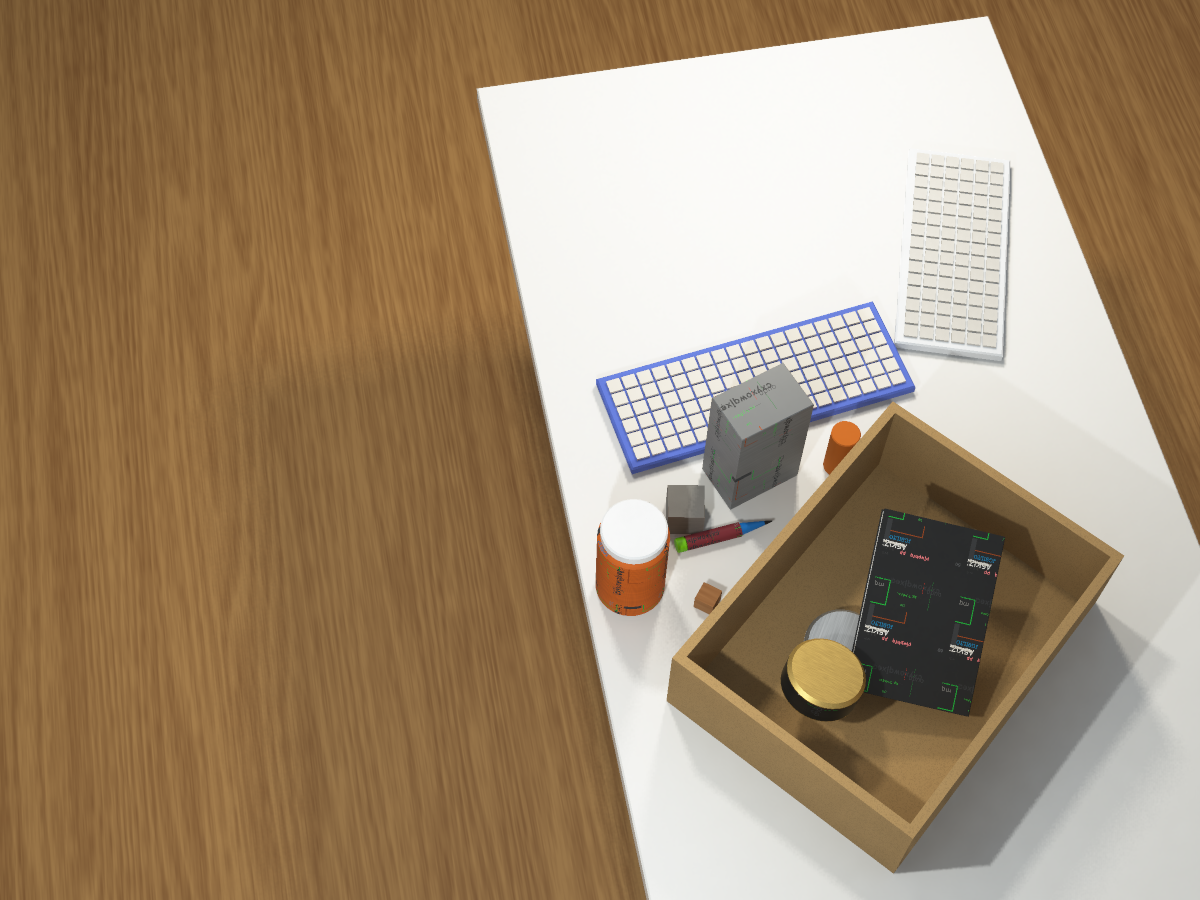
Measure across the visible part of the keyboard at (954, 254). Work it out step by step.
True size ≈ 12.9 cm
Edges: (901, 250), (1006, 258)
Size in pixels = √((1006 − 901)² + (258 − 250)²) = 105 px
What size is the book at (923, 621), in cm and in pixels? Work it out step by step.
True size ≈ 19.8 cm
Edges: (906, 702), (944, 522)
Size in pixels = √((944 − 906)² + (702 − 522)²) = 184 px
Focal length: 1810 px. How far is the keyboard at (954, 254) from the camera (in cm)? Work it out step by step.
Depth = focal length × true size ÷ size in pixels = 1810 × 12.9 ÷ 105 = 222.4 cm
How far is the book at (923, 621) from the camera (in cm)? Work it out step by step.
Depth = focal length × true size ÷ size in pixels = 1810 × 19.8 ÷ 184 = 194.8 cm
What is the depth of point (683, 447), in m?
2.11
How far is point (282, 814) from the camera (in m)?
2.60
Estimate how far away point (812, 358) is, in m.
2.17
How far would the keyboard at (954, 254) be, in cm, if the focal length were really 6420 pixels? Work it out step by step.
Depth = focal length × true size ÷ size in pixels = 6420 × 12.9 ÷ 105 = 788.7 cm
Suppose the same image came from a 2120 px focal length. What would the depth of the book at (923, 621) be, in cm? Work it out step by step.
Depth = focal length × true size ÷ size in pixels = 2120 × 19.8 ÷ 184 = 228.1 cm
